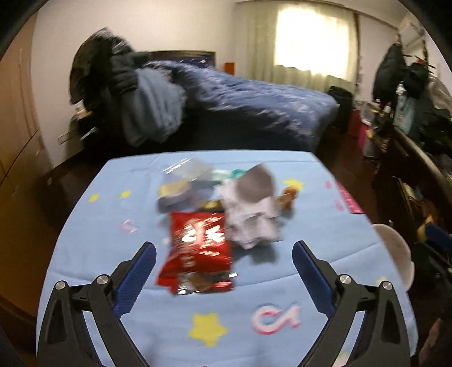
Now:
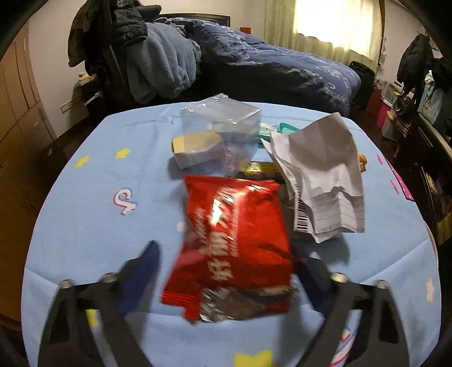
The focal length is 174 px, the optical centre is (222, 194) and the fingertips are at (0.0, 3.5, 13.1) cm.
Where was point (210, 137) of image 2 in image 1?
[183, 185]
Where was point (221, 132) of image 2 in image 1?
[192, 181]
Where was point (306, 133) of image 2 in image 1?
[244, 179]
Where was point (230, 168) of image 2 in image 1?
[198, 204]
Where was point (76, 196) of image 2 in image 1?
[92, 223]
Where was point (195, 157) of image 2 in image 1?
[175, 198]
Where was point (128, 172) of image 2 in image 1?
[130, 207]
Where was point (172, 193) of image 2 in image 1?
[161, 221]
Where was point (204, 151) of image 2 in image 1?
[180, 194]
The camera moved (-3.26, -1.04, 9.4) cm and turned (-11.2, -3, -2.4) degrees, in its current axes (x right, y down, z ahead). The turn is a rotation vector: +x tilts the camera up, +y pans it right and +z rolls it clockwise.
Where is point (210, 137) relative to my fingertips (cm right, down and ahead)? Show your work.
In image 1: (183, 185)
Lens distortion: too large to triangulate
Estimated depth ≈ 14.4 cm
Right of the camera ≈ -1.1 cm
Down from the camera ≈ -4.9 cm
Offset = (right, down, depth) - fingertips = (-1.1, -4.9, 14.4) - (0.0, 3.5, 13.1) = (-1.1, -8.4, 1.3) cm
If I closed now, would that point be between the fingertips? no
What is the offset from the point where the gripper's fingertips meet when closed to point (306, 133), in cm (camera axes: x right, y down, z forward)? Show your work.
In image 1: (244, 179)
Lens distortion: too large to triangulate
Estimated depth ≈ 13.9 cm
Right of the camera ≈ 7.7 cm
Down from the camera ≈ -5.5 cm
Offset = (right, down, depth) - fingertips = (7.7, -5.5, 13.9) - (0.0, 3.5, 13.1) = (7.7, -9.0, 0.8) cm
If I closed now, would that point be between the fingertips? no
